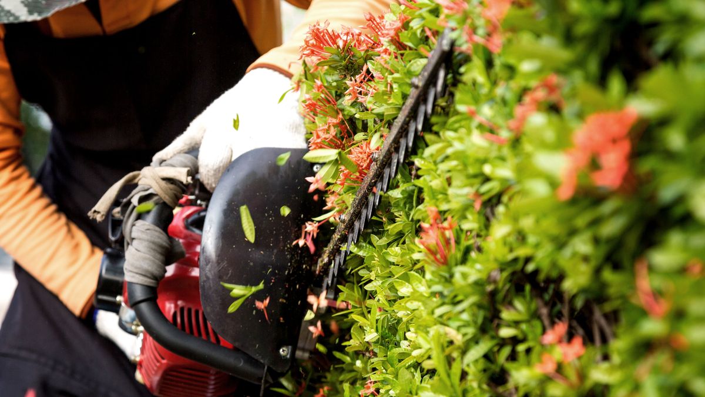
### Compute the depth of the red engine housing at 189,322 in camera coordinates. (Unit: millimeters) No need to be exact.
956

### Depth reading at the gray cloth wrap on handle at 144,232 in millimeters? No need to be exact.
894

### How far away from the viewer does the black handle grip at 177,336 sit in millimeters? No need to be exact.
883

